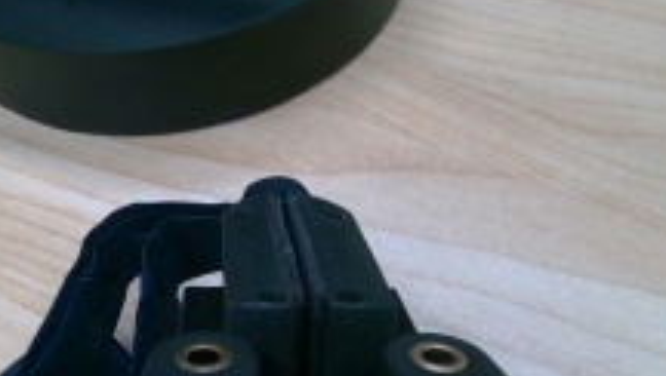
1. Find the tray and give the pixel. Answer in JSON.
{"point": [115, 90]}
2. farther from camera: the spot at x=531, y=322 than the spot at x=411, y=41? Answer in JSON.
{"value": false}
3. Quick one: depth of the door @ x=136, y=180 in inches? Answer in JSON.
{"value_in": null}
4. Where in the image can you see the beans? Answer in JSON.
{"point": null}
